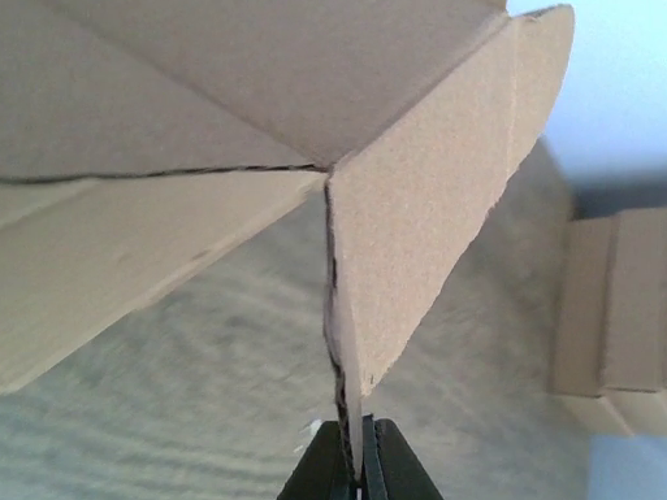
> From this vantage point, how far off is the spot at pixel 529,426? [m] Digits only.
0.58
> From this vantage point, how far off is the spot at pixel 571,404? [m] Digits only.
0.65
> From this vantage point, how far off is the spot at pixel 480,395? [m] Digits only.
0.49
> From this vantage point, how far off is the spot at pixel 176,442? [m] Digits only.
0.25
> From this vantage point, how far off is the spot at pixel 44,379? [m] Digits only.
0.21
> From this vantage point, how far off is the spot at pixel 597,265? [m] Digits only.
0.68
